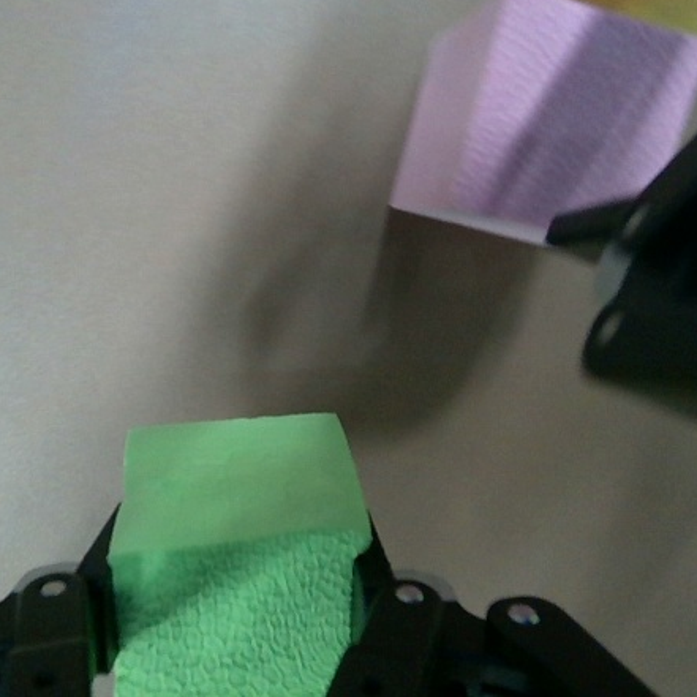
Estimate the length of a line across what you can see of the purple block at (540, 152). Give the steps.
Physical size ≈ 6.1 cm
Endpoints: (515, 238), (585, 5)
Apparent size = √((585 − 515)² + (238 − 5)²) = 243 px
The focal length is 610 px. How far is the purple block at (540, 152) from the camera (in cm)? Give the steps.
Distance = focal length × physical size ÷ apparent size = 610 × 6.1 ÷ 243 = 15.3 cm
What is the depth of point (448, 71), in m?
0.191
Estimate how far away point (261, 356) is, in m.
0.235
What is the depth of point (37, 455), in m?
0.236
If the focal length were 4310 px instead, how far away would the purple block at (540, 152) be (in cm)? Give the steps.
Distance = focal length × physical size ÷ apparent size = 4310 × 6.1 ÷ 243 = 108.2 cm
